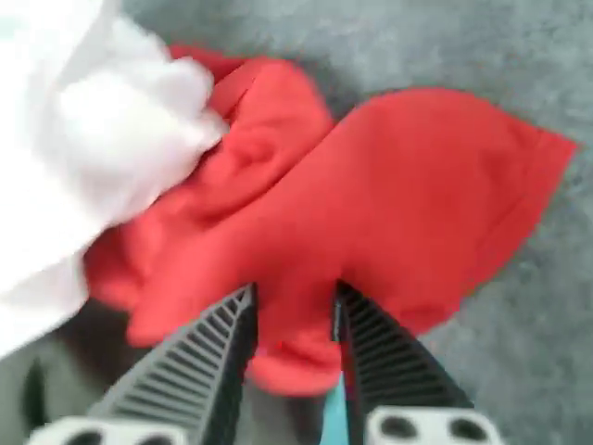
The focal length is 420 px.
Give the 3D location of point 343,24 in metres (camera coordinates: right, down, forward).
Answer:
(0.025, -0.101, 0.214)

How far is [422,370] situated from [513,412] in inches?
6.42

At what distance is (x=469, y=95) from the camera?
0.631 ft

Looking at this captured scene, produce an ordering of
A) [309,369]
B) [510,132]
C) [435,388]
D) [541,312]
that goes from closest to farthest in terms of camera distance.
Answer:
[435,388]
[309,369]
[510,132]
[541,312]

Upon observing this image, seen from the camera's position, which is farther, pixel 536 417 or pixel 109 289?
pixel 536 417

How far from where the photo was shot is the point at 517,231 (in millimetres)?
197

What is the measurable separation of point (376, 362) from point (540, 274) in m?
0.16

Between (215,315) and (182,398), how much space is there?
0.03m

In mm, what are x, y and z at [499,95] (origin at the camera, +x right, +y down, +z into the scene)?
(103, -64, 210)

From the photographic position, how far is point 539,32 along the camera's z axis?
20.8 cm

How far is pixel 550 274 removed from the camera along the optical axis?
8.33 inches

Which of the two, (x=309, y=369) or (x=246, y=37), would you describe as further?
(x=246, y=37)

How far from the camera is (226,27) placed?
0.715 feet

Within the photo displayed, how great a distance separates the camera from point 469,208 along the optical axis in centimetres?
18.4

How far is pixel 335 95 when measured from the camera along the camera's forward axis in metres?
0.21

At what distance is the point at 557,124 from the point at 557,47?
38 mm

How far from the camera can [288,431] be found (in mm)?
180

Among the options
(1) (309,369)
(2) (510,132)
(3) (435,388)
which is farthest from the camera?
(2) (510,132)

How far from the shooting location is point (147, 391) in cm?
8.3

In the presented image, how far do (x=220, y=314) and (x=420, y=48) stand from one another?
0.17 meters

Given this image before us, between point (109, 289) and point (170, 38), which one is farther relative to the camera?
point (170, 38)

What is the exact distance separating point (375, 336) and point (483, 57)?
0.17 metres

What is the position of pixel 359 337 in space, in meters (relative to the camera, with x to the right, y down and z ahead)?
(0.016, 0.028, 0.104)
